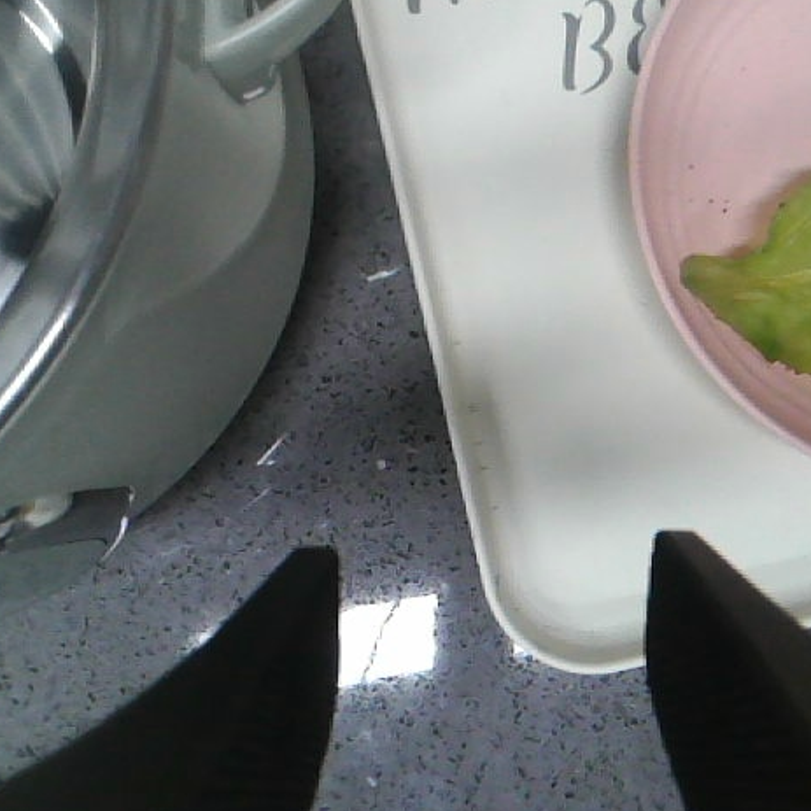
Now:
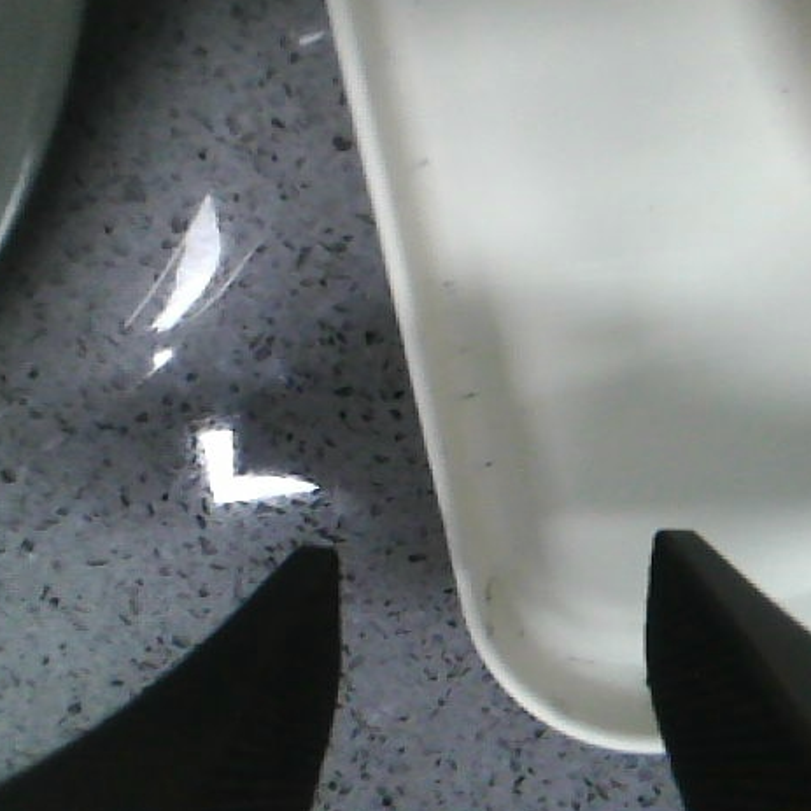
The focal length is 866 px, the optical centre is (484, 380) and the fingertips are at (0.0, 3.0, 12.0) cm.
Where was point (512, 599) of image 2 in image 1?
[511, 588]
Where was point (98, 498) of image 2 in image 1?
[271, 534]
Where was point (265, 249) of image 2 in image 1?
[371, 390]
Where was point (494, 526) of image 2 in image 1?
[500, 544]
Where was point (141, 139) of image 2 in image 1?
[308, 334]
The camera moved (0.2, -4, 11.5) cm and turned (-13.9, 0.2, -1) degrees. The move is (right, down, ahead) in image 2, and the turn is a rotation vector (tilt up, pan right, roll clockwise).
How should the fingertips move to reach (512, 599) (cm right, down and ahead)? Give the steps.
Same point in image 1: (511, 588)
Lens distortion: small
Corrected for the turn = (511, 588) rotated by (13.9, -0.2, 1) degrees = (506, 374)
Parallax in y = 374 − 599 = -225 px
Pixels from centre = 374 − 380 = -6 px
Depth = (focal length × move down − pixels from centre × move ahead) ÷ parallax = (866 × (-4) − (-6) × 11.5) ÷ (-225) = (-3464 − (-69)) ÷ (-225) = -3395 ÷ (-225) = 15.1 cm
Right of the camera = (x − centre x) × depth ÷ focal length = (512 − 484) × 15.1 ÷ 866 = 0.5 cm
Down from the camera = (y − centre y) × depth ÷ focal length = (599 − 380) × 15.1 ÷ 866 = 3.8 cm
From the fingertips = (right, down, depth) − fingertips = (0.5, 3.8, 15.1) − (0.0, 3.0, 12.0) = (0.5, 0.8, 3.1) cm
Between the fingers? no
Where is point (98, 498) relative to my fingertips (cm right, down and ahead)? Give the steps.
Same point in image 1: (271, 534)
Lens distortion: small
Corrected for the turn = (271, 534) rotated by (13.9, -0.2, 1) degrees = (270, 319)
Parallax in y = 319 − 498 = -179 px
Pixels from centre = 319 − 380 = -61 px
Depth = (focal length × move down − pixels from centre × move ahead) ÷ parallax = (866 × (-4) − (-61) × 11.5) ÷ (-179) = (-3464 − (-701.5)) ÷ (-179) = -2762.5 ÷ (-179) = 15.4 cm
Right of the camera = (x − centre x) × depth ÷ focal length = (98 − 484) × 15.4 ÷ 866 = -6.9 cm
Down from the camera = (y − centre y) × depth ÷ focal length = (498 − 380) × 15.4 ÷ 866 = 2.1 cm
From the fingertips = (right, down, depth) − fingertips = (-6.9, 2.1, 15.4) − (0.0, 3.0, 12.0) = (-6.9, -0.9, 3.4) cm
Between the fingers? no
